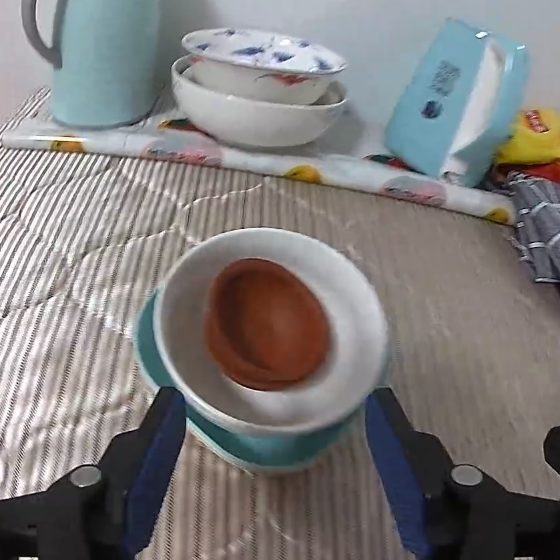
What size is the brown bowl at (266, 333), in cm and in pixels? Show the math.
Physical size ≈ 7.2 cm
Opposite edges: (218, 275), (308, 379)
Size in pixels = √((308 - 218)² + (379 - 275)²) = 138 px
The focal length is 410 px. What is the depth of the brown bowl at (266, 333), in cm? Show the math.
Distance from the camera = focal length · physical size / size in pixels = 410 · 7.2 / 138 = 21.4 cm
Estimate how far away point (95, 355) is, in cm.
25.3
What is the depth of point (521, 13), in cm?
40.9
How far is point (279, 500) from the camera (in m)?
0.220
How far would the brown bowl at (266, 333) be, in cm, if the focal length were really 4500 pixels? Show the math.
Distance from the camera = focal length · physical size / size in pixels = 4500 · 7.2 / 138 = 234.8 cm
